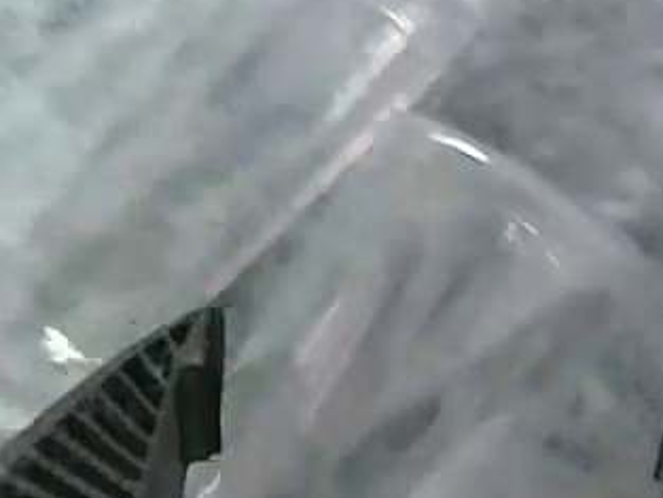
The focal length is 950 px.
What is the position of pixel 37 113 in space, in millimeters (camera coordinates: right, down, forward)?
(-56, -26, 180)

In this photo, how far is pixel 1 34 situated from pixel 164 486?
108 millimetres

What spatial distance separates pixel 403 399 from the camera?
0.162m

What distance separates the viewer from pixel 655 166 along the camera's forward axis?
6.30 inches

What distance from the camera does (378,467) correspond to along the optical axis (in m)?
0.162

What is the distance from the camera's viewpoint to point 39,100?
180 millimetres

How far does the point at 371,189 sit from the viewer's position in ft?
0.550

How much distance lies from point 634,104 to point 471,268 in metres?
0.039

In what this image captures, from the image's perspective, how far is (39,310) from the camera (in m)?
0.175

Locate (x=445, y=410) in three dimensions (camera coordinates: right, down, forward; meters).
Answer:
(0.019, 0.027, 0.161)

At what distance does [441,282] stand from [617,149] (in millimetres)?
37

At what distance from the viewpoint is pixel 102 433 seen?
0.360 feet

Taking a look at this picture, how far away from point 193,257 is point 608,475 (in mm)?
79

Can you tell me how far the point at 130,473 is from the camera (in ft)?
0.348

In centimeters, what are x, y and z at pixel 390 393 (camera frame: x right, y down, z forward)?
(1.0, 2.4, 16.3)

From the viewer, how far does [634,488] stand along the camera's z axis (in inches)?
6.07
